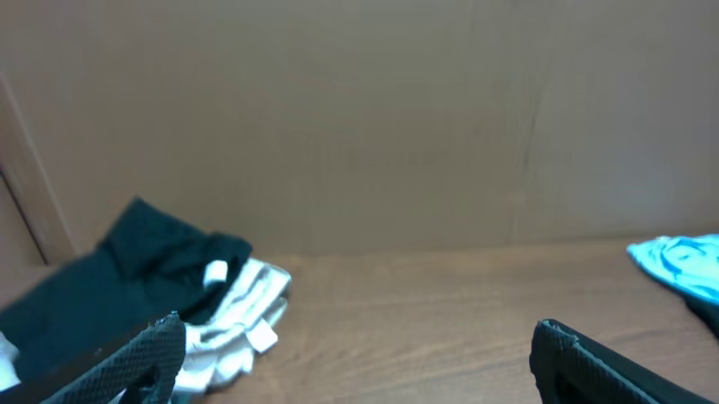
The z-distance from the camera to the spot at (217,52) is 52.4 centimetres.
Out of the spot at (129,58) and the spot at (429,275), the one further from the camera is the spot at (429,275).
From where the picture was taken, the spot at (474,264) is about 65.8 centimetres away.
